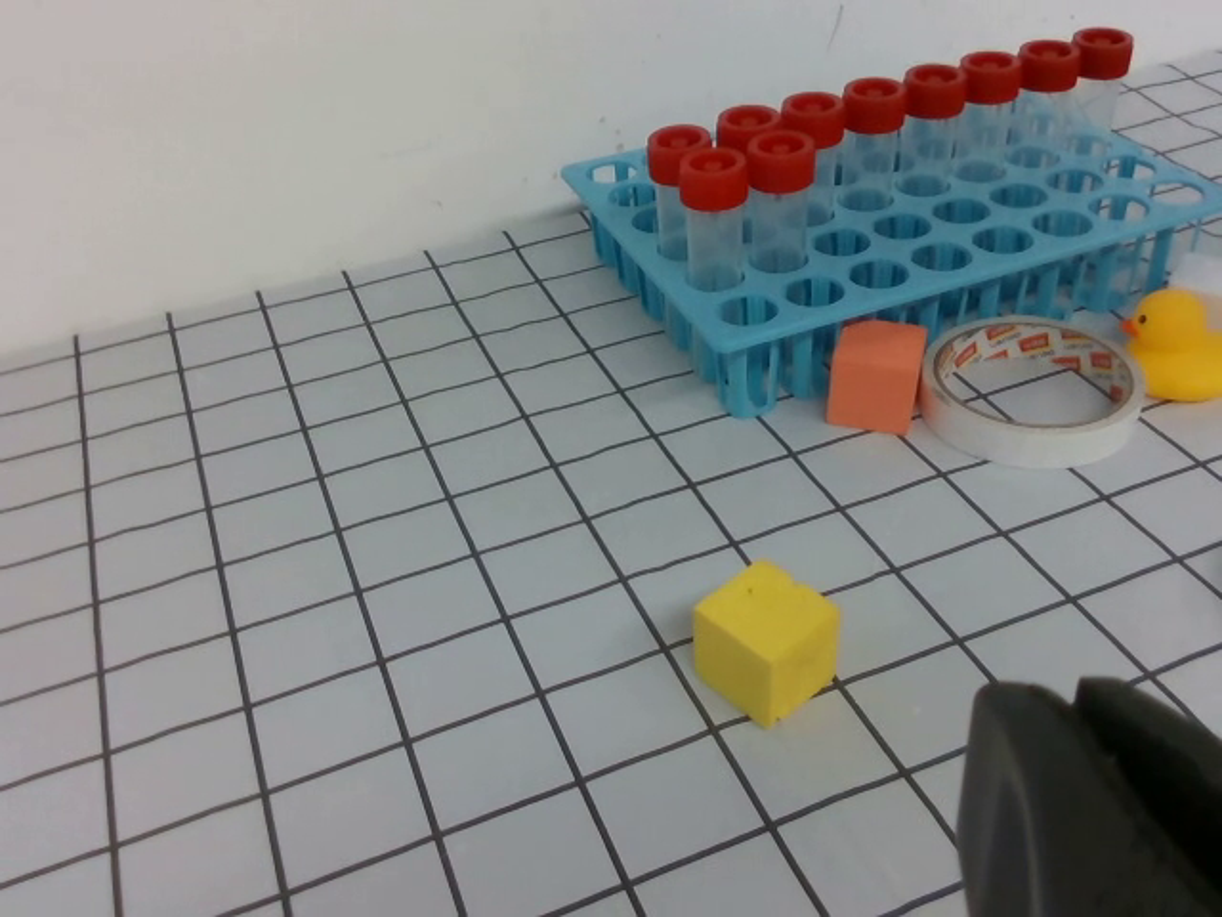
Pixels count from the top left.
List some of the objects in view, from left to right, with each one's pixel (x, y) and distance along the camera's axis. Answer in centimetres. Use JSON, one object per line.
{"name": "red-capped test tube", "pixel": [667, 148], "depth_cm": 51.6}
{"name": "red-capped test tube", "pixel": [713, 182], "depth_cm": 48.6}
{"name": "red-capped test tube", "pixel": [736, 127], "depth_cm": 52.6}
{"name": "yellow cube", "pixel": [764, 640], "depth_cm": 37.4}
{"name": "red-capped test tube", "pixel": [781, 163], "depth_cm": 49.4}
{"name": "red-capped test tube", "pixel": [820, 115], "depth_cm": 52.6}
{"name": "orange cube", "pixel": [875, 369], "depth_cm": 49.7}
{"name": "red-capped test tube", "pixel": [875, 109], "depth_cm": 54.2}
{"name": "red-capped test tube", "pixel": [936, 92], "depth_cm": 55.3}
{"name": "white tape roll", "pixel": [965, 428], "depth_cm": 49.7}
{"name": "red-capped test tube", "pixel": [993, 79], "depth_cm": 56.5}
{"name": "red-capped test tube", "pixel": [1045, 113], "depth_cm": 59.3}
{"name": "blue test tube rack", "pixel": [1095, 228], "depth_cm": 54.9}
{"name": "red-capped test tube", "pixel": [1106, 54], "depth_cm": 58.5}
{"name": "yellow rubber duck", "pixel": [1175, 348], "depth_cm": 51.0}

